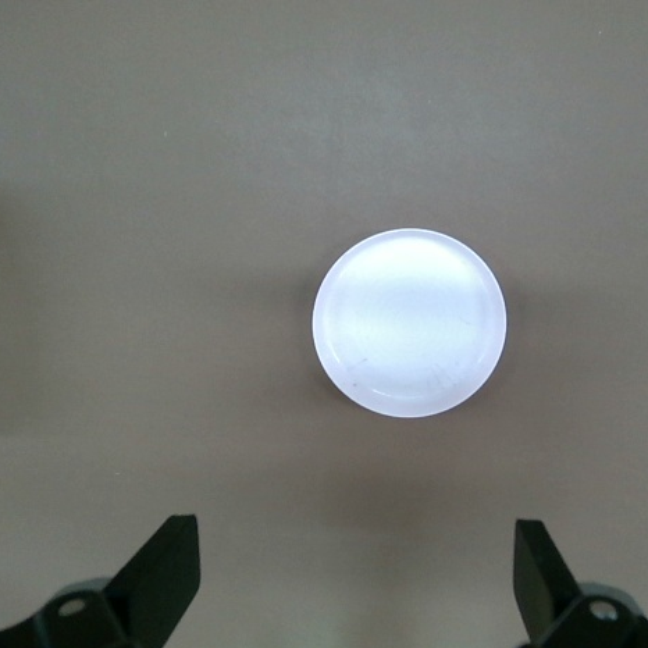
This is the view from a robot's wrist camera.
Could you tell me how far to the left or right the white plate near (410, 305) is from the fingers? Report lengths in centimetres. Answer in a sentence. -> With respect to the gripper tips, the lateral displacement of the white plate near (410, 305) is 2.7 cm to the right.
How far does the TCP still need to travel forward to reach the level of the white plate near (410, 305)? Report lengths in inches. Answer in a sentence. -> The axial distance from the jaws to the white plate near (410, 305) is 14.1 in.
